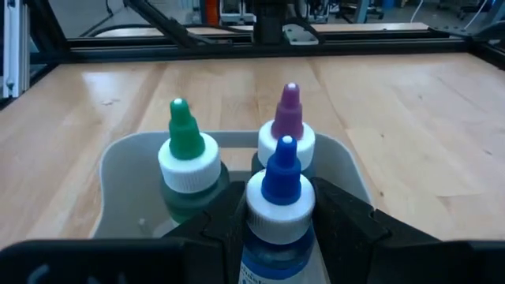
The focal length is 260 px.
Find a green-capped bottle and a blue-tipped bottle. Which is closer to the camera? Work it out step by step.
Green-capped bottle: pixel (195, 181), depth: about 11.2 cm
Blue-tipped bottle: pixel (279, 237), depth: about 9.1 cm
Comparison: 9.1 < 11.2
Closer: blue-tipped bottle
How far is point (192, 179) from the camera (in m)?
0.11
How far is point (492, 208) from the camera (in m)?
0.21
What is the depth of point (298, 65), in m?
0.42
